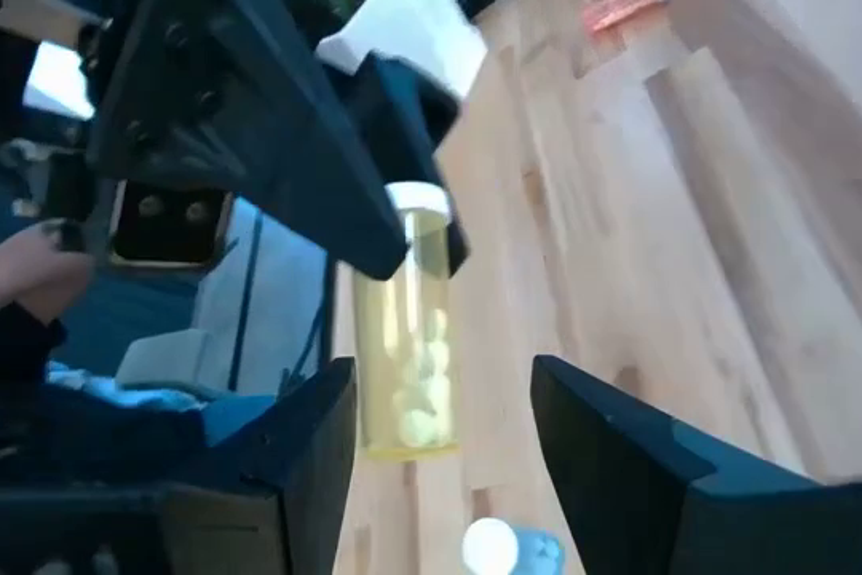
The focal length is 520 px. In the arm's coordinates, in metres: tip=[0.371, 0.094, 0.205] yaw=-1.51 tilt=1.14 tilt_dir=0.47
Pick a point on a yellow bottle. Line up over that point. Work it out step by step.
Yellow bottle: pixel (401, 305)
Spot straight below the gripper: (722, 531)
Error right in the image ≈ -0.011 m
Error up in the image ≈ 0.020 m
Image right, in the arm's axes = (cos(yaw), sin(yaw)) = (cos(-1.51), sin(-1.51)) = (0.061, -0.998)
Image up, in the arm's axes = (-sin(yaw), cos(yaw)) = (0.998, 0.061)
Move = error right × image right + error up × image up = -0.011 × (0.061, -0.998) + 0.020 × (0.998, 0.061) = (0.019, 0.012) m
Target = tip + move = (0.371, 0.094) + (0.019, 0.012) = (0.390, 0.106) m
Length of the move = √(0.019² + 0.012²) = 0.022 m
Already lined up (within 0.02 m)? 0.022 ≥ 0.02, so no
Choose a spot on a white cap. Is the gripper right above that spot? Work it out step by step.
White cap: pixel (490, 537)
Spot straight below the gripper: (722, 531)
Error right in the image ≈ -0.087 m
Error up in the image ≈ -0.001 m
Image right, in the arm's axes = (cos(yaw), sin(yaw)) = (cos(-1.51), sin(-1.51)) = (0.061, -0.998)
Image up, in the arm's axes = (-sin(yaw), cos(yaw)) = (0.998, 0.061)
Move = error right × image right + error up × image up = -0.087 × (0.061, -0.998) + (-0.001) × (0.998, 0.061) = (-0.006, 0.087) m
Target = tip + move = (0.371, 0.094) + (-0.006, 0.087) = (0.365, 0.181) m
Length of the move = √((-0.006)² + 0.087²) = 0.087 m
Lined up (within 0.02 m)? 0.087 ≥ 0.02, so no
